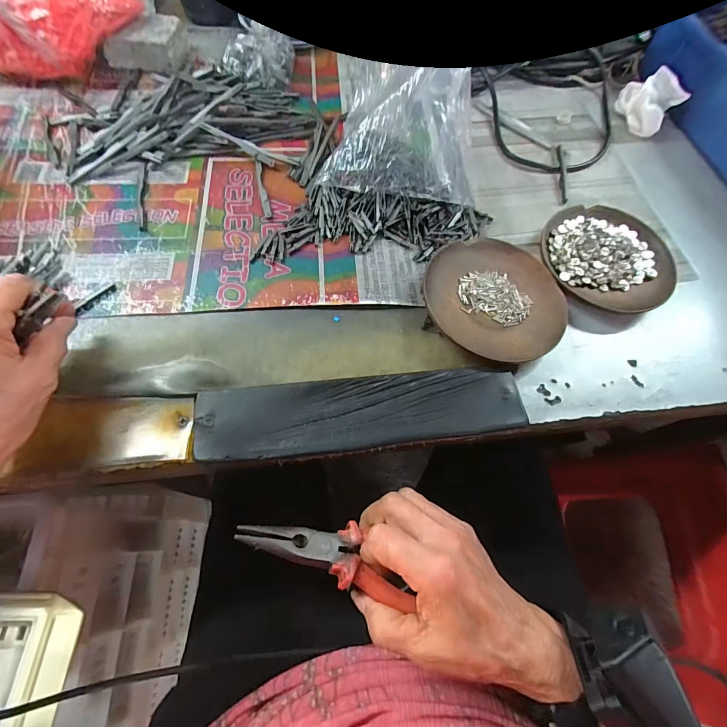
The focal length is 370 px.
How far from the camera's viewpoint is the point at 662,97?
0.408m

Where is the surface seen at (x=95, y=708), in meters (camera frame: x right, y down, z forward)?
(-0.294, 0.378, 0.407)

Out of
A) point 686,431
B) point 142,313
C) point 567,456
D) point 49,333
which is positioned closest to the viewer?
point 49,333

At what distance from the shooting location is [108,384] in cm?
26.1

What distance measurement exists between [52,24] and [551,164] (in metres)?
0.511

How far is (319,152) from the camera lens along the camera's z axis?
1.204 ft

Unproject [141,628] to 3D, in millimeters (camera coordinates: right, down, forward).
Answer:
(-304, 363, 509)

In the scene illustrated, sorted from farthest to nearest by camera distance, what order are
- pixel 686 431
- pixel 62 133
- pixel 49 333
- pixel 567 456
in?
pixel 567 456, pixel 686 431, pixel 62 133, pixel 49 333

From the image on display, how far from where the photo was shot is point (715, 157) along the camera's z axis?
40.8 cm

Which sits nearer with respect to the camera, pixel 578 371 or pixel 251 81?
pixel 578 371

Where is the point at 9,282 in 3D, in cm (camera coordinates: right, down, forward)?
(-20.3, -4.6, 21.3)

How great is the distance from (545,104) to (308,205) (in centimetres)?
32.2

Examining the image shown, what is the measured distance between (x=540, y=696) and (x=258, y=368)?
263mm

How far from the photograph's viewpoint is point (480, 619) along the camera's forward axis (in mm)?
206

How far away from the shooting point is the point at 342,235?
33.1cm

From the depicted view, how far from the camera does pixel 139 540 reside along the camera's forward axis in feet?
1.748

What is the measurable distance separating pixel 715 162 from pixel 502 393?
401mm

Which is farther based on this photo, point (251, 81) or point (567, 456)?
point (567, 456)

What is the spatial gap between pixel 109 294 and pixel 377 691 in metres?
0.351

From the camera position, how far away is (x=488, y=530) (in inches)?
21.61

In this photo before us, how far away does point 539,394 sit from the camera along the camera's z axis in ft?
0.931

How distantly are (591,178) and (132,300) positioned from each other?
1.494 feet

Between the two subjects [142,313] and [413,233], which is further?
[413,233]
